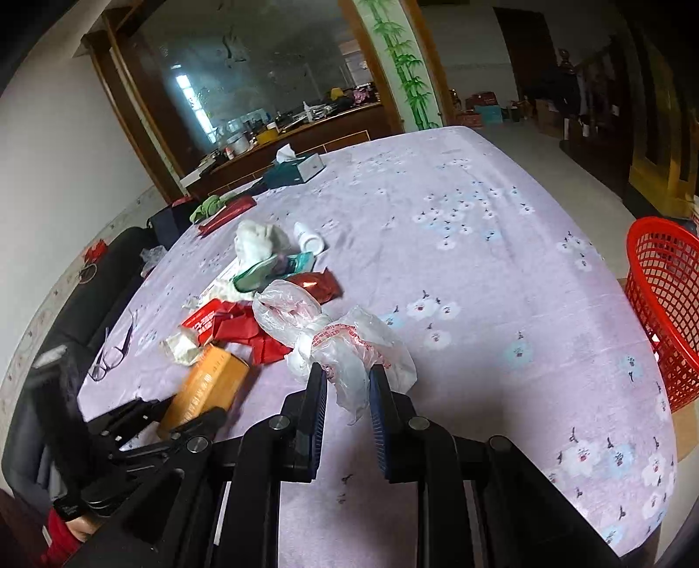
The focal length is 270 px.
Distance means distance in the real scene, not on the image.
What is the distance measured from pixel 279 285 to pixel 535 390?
17.3 centimetres

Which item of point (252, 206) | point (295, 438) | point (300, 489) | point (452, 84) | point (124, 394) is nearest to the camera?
point (295, 438)

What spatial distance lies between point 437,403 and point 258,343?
152 millimetres

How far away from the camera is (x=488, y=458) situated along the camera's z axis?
6.1 centimetres

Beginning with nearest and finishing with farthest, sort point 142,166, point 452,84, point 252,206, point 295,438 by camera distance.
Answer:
1. point 295,438
2. point 252,206
3. point 142,166
4. point 452,84

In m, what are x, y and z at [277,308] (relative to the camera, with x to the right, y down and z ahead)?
(-0.038, 0.004, 0.149)

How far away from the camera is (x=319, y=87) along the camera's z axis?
9.908 feet

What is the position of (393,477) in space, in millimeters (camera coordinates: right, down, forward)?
(14, 50, 63)

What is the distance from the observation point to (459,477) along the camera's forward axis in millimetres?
54

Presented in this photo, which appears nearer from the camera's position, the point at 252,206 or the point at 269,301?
the point at 269,301

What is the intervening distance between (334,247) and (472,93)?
4.619 metres

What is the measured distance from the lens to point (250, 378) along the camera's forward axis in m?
0.231

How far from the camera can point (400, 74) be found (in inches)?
34.69

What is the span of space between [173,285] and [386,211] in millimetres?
441

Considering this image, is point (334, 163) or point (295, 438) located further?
point (334, 163)

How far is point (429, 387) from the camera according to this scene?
16.8 cm

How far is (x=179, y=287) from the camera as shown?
455mm

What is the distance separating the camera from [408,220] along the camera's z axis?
0.320 m

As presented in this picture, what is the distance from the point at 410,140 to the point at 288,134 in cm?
69.1

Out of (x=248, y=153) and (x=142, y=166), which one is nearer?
(x=248, y=153)

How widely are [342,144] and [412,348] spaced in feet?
3.714

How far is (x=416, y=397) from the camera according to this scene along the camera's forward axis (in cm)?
16.6

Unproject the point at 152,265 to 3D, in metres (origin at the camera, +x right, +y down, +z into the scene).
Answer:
(-1.042, -0.194, 1.180)
